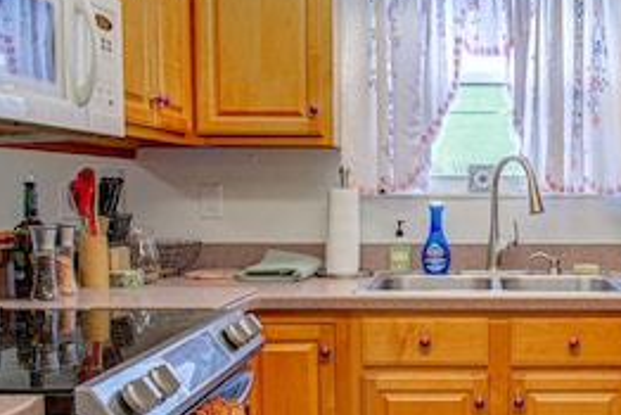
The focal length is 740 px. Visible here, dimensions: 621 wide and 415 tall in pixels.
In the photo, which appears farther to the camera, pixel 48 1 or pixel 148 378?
pixel 48 1

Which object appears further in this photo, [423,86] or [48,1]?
[423,86]

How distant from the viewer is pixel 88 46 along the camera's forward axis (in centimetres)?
180

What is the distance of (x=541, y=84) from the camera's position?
261 cm

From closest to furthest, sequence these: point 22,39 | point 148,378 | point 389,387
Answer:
point 148,378, point 22,39, point 389,387

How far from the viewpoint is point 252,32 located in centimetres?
260

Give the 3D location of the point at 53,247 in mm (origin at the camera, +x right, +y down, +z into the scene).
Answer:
(-636, 110, 2138)

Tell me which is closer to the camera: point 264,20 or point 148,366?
point 148,366

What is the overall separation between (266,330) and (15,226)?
0.72m

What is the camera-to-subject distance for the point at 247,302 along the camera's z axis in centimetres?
211

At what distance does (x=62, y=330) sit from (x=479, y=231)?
1.52 metres

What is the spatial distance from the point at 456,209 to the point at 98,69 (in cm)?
134

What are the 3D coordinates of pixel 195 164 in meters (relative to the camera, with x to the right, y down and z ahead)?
(-0.39, -0.15, 2.90)

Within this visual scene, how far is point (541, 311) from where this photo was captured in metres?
2.04

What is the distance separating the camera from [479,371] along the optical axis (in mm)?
2092

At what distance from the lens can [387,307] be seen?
7.02ft

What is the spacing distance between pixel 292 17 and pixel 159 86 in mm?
483

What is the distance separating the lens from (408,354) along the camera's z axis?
2.13 m

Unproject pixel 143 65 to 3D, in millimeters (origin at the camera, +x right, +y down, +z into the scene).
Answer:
(-450, -404, 2334)

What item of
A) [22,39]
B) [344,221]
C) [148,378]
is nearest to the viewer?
[148,378]

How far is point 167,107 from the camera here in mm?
2487

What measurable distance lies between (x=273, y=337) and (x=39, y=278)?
2.01 feet

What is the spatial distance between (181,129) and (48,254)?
2.12ft
